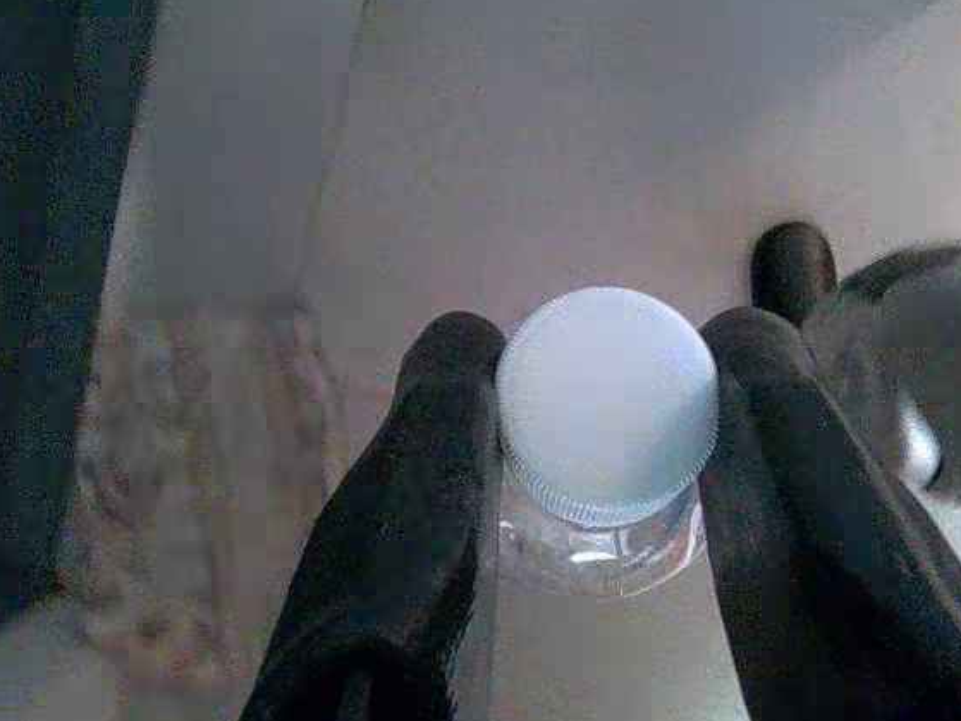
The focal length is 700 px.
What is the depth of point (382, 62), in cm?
61.5
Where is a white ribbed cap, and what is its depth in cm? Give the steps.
Pixel: (607, 375)
Edge pixels: (607, 288), (607, 525)
Size in pixels = 525 − 288 = 237 px
Real size ≈ 2.9 cm
Distance = focal length × real size / size in pixels = 700 × 2.9 / 237 = 8.6 cm
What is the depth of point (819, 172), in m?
0.59
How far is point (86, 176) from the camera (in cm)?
60.3
